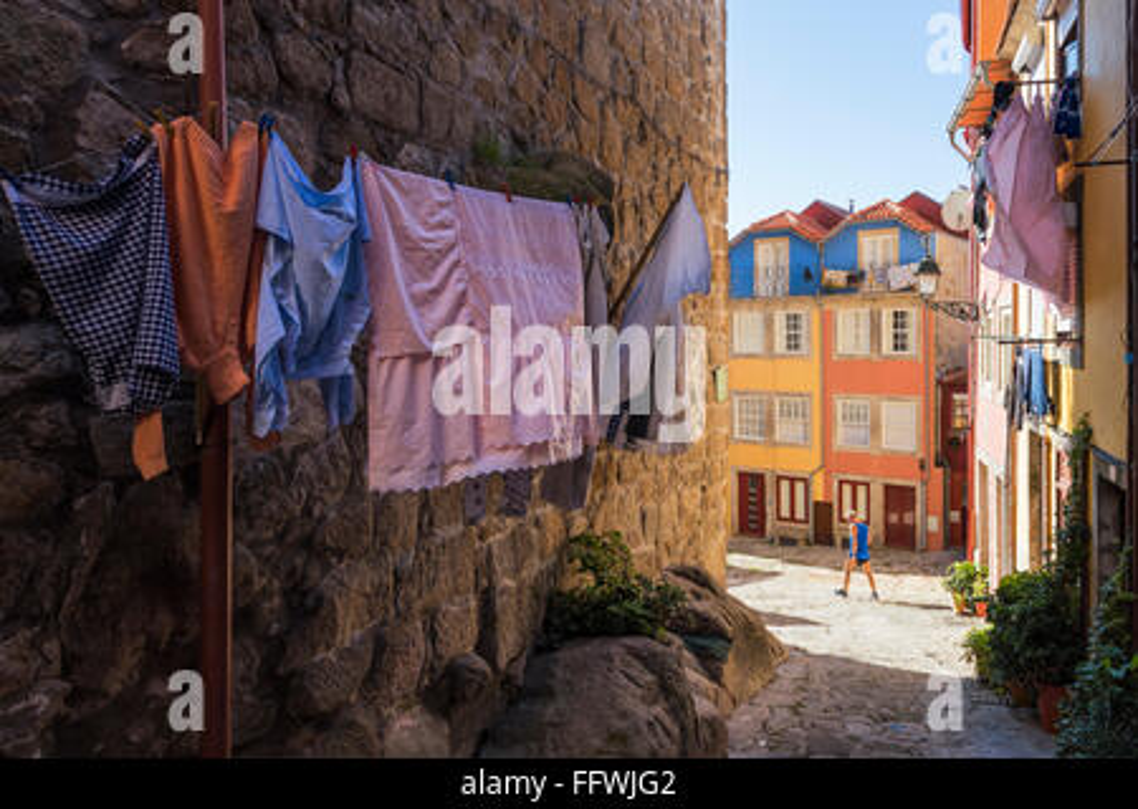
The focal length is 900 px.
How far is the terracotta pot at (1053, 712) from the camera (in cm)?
662.5
